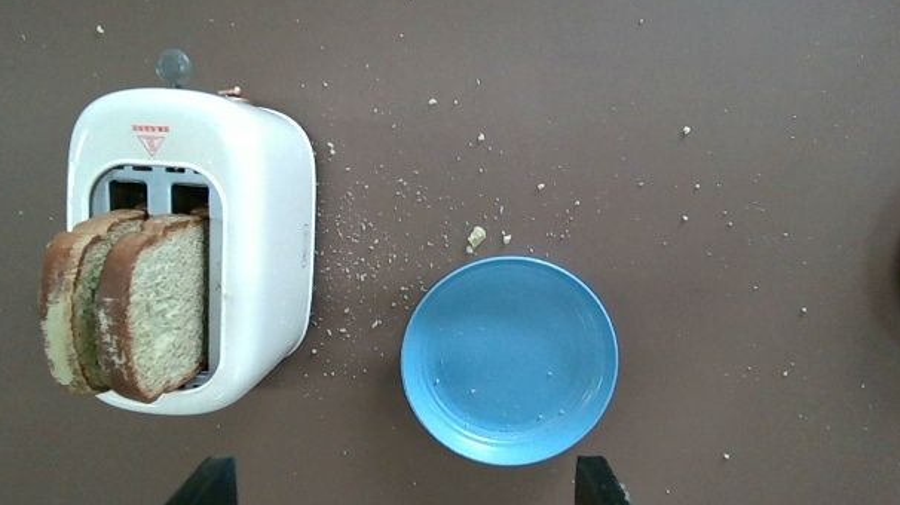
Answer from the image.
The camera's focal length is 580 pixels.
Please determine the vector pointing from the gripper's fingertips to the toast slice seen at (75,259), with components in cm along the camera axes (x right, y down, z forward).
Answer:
(-19.2, -5.8, 14.8)
